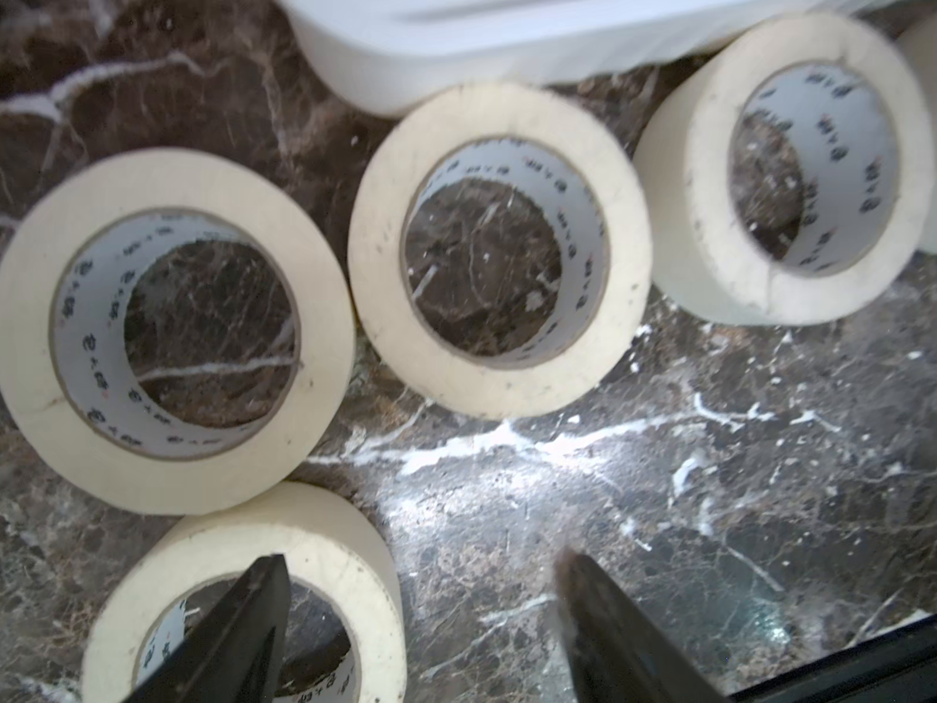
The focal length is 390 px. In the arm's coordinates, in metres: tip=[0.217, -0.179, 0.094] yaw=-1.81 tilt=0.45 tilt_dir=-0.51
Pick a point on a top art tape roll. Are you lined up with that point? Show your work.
Top art tape roll: at (151, 201)
Where the gripper would land: (399, 460)
Gap right in the picture ≈ -0.084 m
Gap up in the picture ≈ 0.096 m
Picture right, in the arm's axes = (cos(yaw), sin(yaw)) = (cos(-1.81), sin(-1.81)) = (-0.237, -0.972)
Picture up, in the arm's axes = (-sin(yaw), cos(yaw)) = (0.972, -0.237)
Move = gap right × picture right + gap up × picture up = -0.084 × (-0.237, -0.972) + 0.096 × (0.972, -0.237) = (0.113, 0.059) m
New position = tip + move = (0.217, -0.179) + (0.113, 0.059) = (0.330, -0.120) m
Length of the move = √(0.113² + 0.059²) = 0.127 m
Lined up (within 0.02 m)? 0.127 ≥ 0.02, so no
